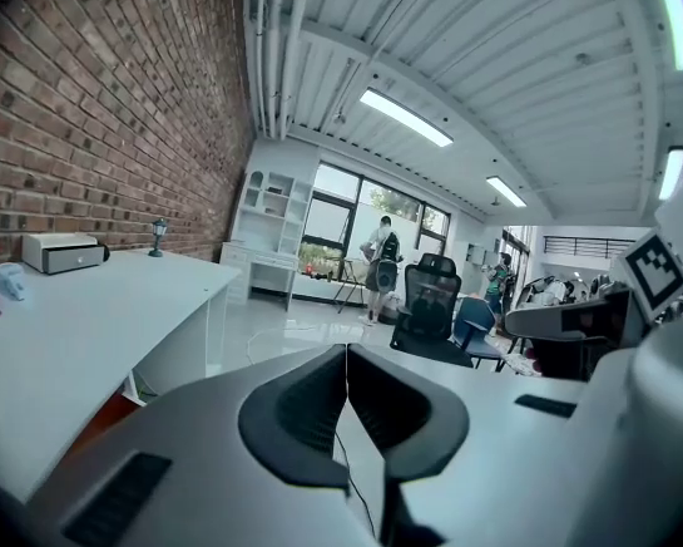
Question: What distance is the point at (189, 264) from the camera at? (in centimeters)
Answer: 83.0 cm

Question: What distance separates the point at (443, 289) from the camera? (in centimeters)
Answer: 147.8 cm

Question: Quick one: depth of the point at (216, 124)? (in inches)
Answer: 45.9 in

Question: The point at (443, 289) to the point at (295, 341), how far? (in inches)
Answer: 57.1 in

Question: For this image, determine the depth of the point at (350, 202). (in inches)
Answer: 135.8 in

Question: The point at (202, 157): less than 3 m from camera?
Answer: Yep

